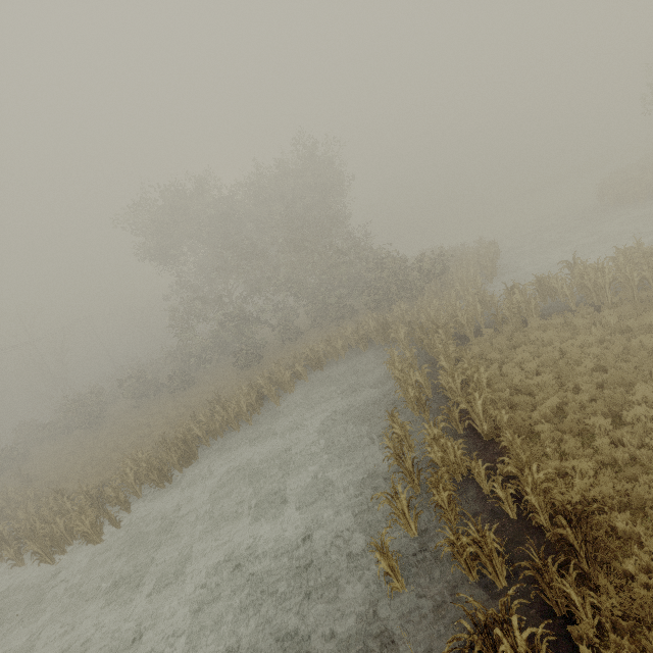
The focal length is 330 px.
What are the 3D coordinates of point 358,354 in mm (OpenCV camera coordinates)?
(2095, 1829, 21281)

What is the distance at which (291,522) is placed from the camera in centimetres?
1030

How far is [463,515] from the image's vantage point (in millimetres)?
8008

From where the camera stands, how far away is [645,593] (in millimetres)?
4867

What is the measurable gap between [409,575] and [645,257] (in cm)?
1569

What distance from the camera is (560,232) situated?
28.4 meters

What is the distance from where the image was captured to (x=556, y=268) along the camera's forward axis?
20.8 meters

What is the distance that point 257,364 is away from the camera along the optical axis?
27.8 metres

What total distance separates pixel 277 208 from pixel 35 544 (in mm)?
24784

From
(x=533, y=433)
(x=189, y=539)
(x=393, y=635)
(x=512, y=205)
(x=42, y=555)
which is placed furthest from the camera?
(x=512, y=205)

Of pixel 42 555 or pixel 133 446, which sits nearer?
pixel 42 555

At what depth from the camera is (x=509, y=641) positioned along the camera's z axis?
468 cm

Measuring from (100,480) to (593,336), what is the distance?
83.0ft

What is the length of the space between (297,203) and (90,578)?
84.4 feet

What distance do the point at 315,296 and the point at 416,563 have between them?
24.2m

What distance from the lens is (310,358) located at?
2139 centimetres

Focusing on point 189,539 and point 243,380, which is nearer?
point 189,539

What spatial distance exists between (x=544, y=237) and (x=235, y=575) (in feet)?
109

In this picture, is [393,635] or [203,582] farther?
[203,582]

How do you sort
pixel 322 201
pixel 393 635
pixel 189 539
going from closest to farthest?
1. pixel 393 635
2. pixel 189 539
3. pixel 322 201

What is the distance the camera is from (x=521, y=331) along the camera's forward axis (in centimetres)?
1476
